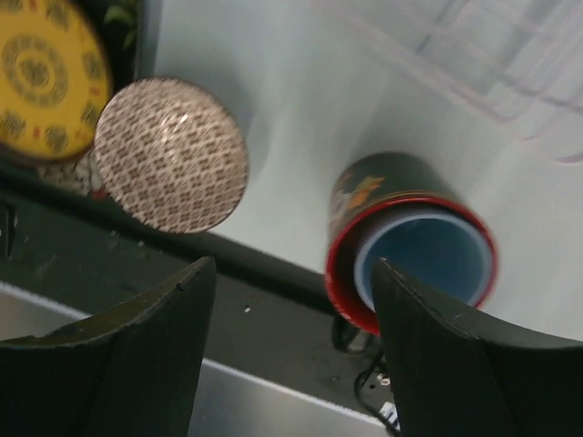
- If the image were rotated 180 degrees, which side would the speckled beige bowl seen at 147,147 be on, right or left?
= right
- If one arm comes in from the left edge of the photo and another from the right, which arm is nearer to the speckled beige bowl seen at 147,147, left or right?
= left
